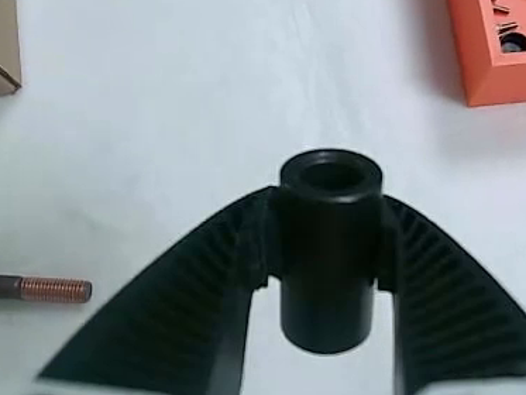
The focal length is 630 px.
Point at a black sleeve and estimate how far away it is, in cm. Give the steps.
Pixel: (327, 268)
Edges: (329, 353), (334, 150)
Span in the image = sqrt((334 - 329)**2 + (353 - 150)**2) = 203 px
True span ~ 4.3 cm
Distance from the camera = focal length * true span / span in the image = 630 * 4.3 / 203 = 13.3 cm
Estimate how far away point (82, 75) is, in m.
0.307
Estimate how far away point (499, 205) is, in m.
0.290
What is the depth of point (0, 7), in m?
0.299
